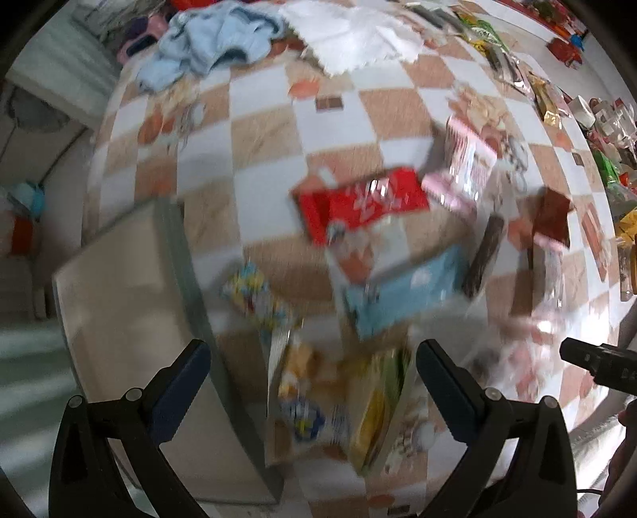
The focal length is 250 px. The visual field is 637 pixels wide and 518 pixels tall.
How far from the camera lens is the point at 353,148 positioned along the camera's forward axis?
0.606ft

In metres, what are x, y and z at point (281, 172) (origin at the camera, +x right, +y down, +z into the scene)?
(-0.026, -0.081, 0.188)

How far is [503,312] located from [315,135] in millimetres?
225

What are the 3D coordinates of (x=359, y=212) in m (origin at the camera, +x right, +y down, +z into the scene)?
(0.035, -0.045, 0.181)

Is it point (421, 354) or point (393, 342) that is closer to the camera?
point (421, 354)

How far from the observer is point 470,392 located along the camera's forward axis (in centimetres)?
6.3

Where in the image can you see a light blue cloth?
(210, 40)

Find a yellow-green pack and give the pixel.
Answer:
(378, 406)

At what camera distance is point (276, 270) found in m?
0.184

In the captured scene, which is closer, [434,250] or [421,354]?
[421,354]

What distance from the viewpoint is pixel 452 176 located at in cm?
16.2

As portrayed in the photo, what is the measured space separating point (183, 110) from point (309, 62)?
0.150 metres

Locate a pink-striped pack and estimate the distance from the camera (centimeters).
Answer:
[466,167], 16.1 centimeters

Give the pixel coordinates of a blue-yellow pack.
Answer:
(306, 410)

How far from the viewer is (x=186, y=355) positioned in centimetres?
8.7

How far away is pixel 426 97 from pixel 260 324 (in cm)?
26.4

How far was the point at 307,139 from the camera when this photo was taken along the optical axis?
0.618 feet

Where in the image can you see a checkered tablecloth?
(262, 135)

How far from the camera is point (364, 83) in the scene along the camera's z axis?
0.188 m

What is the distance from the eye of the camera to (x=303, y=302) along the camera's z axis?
18.1cm

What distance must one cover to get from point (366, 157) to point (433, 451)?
10.62 inches

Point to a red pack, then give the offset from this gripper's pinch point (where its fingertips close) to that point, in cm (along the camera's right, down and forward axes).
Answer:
[362,203], offset (3.8, -8.7, 5.0)
